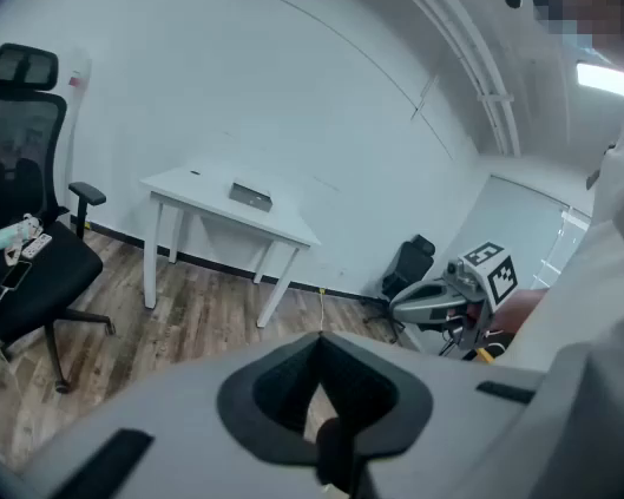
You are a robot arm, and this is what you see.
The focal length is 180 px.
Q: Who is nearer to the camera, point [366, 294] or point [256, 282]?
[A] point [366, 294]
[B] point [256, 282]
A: [B] point [256, 282]
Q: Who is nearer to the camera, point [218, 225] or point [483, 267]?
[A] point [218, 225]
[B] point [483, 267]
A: [B] point [483, 267]
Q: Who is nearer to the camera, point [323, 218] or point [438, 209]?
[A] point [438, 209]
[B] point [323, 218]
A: [B] point [323, 218]
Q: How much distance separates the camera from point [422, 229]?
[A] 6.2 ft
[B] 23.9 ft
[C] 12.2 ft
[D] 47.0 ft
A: [A] 6.2 ft
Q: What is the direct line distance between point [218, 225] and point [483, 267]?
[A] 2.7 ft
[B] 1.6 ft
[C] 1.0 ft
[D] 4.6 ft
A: [D] 4.6 ft
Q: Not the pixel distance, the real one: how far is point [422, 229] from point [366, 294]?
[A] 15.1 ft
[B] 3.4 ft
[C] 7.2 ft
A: [B] 3.4 ft
